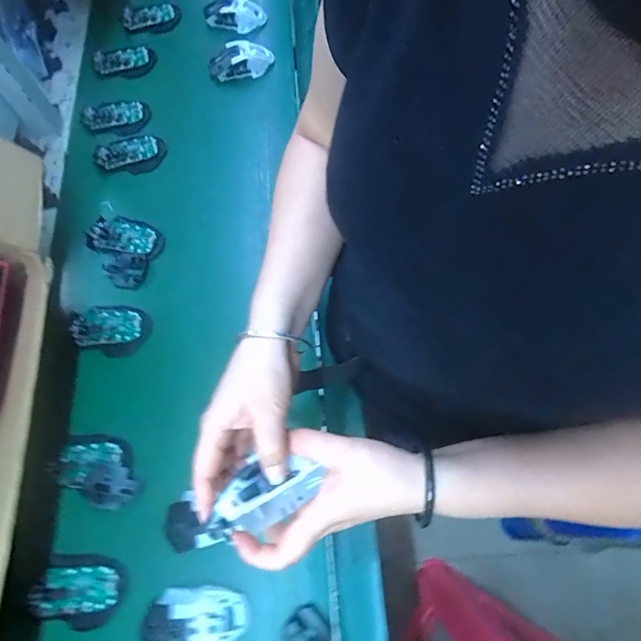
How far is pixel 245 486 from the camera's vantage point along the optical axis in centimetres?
30.0

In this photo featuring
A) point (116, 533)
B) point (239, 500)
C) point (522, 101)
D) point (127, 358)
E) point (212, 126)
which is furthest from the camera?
point (212, 126)

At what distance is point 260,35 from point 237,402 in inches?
30.41

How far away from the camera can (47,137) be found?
72.9 cm

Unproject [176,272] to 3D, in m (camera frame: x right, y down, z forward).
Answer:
(-0.216, -0.072, 0.645)

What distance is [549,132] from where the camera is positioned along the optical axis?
178 mm

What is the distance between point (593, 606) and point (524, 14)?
142.3 centimetres

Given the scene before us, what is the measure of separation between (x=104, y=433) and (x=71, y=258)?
0.274 m

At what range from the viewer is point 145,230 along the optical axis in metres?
0.662

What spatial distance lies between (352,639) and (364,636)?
0.015 metres

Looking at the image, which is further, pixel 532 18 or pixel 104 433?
pixel 104 433

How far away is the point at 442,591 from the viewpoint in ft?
3.276

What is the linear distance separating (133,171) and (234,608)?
64.9 centimetres

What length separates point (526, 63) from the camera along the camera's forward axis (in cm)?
17.5

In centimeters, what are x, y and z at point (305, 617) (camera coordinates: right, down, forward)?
(-1.7, 33.2, 48.1)

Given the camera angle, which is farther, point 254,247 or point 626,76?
point 254,247

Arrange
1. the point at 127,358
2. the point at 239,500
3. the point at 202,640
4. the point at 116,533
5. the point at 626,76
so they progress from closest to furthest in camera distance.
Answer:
the point at 626,76 → the point at 239,500 → the point at 202,640 → the point at 116,533 → the point at 127,358

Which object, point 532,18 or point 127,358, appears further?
point 127,358

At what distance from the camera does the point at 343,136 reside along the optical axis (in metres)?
0.270

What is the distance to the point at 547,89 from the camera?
17.2cm

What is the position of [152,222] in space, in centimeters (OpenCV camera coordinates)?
(-26.8, -15.5, 68.4)

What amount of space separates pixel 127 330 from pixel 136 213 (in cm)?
20.6

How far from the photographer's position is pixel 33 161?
59.7 centimetres
